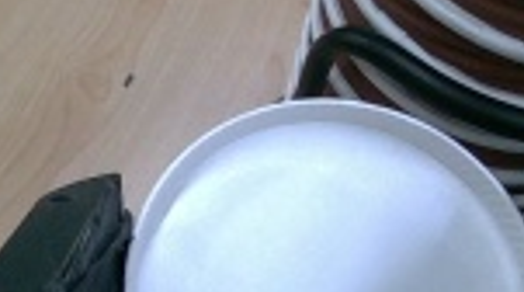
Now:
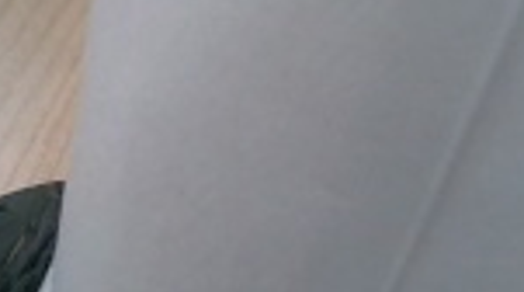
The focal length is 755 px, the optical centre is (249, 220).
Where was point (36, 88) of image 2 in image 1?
out of view
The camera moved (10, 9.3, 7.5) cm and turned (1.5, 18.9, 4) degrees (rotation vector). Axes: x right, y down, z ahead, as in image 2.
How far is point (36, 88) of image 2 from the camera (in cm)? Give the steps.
In image 1: out of view, so can't triangulate
Depth ≈ 21.4 cm
